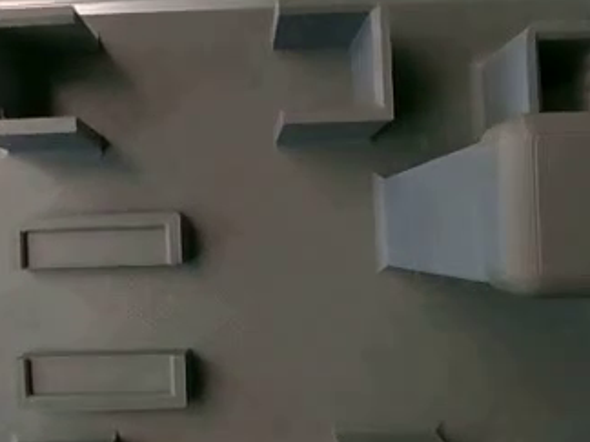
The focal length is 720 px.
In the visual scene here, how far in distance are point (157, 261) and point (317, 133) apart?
0.067m

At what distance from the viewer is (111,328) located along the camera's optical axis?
244 mm

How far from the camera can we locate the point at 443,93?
0.256 m

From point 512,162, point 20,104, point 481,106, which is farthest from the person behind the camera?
point 481,106

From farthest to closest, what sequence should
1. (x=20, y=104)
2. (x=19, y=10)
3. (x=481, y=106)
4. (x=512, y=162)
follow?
(x=481, y=106) > (x=20, y=104) > (x=19, y=10) > (x=512, y=162)

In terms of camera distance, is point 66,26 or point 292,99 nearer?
point 66,26

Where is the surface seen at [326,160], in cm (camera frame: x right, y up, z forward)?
(1.0, 2.1, 25.2)

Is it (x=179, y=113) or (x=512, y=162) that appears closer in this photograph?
(x=512, y=162)

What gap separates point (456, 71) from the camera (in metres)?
0.256

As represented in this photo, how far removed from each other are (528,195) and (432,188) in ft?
0.199

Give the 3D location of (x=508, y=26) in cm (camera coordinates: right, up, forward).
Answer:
(7.3, 6.7, 25.9)

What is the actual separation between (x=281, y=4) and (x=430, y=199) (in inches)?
3.07

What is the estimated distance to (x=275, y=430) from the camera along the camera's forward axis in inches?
9.80

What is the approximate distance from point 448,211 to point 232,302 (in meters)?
0.109

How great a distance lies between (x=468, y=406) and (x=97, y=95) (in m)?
0.168

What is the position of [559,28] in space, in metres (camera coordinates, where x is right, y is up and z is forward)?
(0.077, 0.056, 0.220)

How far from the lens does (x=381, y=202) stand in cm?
25.2

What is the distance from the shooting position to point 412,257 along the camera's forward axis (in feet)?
0.692

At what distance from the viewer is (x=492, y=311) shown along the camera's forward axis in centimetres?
25.7

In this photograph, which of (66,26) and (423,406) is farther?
(423,406)

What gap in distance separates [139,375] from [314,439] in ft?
0.211

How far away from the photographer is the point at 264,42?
250 millimetres

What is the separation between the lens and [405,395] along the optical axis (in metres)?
0.253
